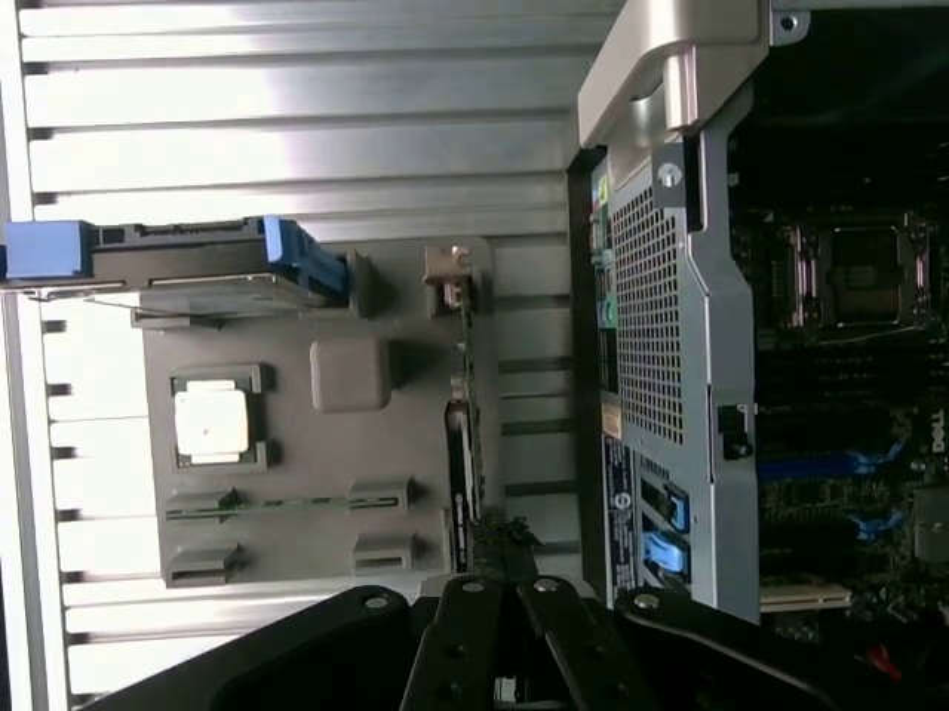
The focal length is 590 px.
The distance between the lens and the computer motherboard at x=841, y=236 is 355 mm.
